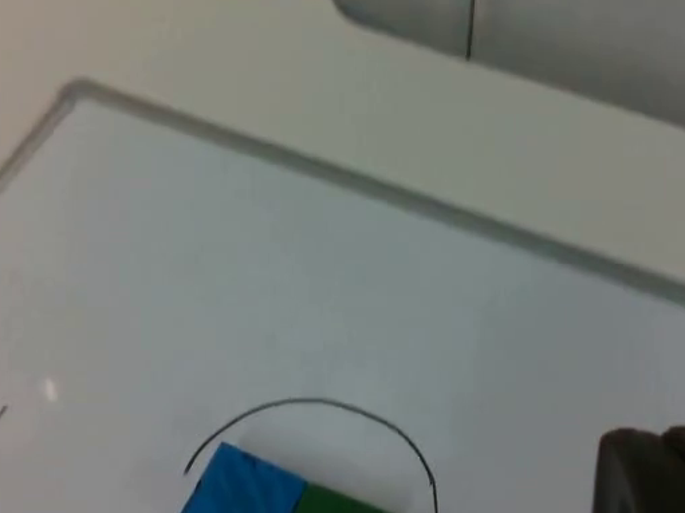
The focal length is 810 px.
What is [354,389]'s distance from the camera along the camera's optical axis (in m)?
0.479

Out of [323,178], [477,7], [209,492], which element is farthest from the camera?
[477,7]

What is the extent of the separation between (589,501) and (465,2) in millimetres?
371

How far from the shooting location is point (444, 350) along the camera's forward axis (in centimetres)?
48.8

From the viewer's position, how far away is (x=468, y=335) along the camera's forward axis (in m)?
0.491

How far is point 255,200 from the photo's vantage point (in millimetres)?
557

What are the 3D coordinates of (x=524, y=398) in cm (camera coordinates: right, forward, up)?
(10.5, 46.9, -8.2)

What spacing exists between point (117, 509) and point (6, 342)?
13.7 centimetres

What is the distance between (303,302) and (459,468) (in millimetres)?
139

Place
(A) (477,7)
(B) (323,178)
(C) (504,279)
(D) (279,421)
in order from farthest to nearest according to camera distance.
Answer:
(A) (477,7) > (B) (323,178) > (C) (504,279) > (D) (279,421)

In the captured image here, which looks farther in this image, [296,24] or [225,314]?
[296,24]

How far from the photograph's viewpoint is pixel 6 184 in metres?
0.584

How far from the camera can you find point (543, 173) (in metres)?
0.552

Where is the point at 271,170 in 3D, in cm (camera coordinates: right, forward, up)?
(-4.9, 56.9, 6.0)

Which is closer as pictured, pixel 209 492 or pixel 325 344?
pixel 209 492

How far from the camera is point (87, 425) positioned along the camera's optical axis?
0.481 metres

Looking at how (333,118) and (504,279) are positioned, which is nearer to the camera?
(504,279)

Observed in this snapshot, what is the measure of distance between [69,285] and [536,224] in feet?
1.005

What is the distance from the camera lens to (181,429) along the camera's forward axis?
47.5cm

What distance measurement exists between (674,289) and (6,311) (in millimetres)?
419

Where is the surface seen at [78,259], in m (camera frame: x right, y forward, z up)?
(-0.175, 0.544, -0.002)

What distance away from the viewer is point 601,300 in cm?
49.8

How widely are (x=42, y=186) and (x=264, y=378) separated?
22.5cm
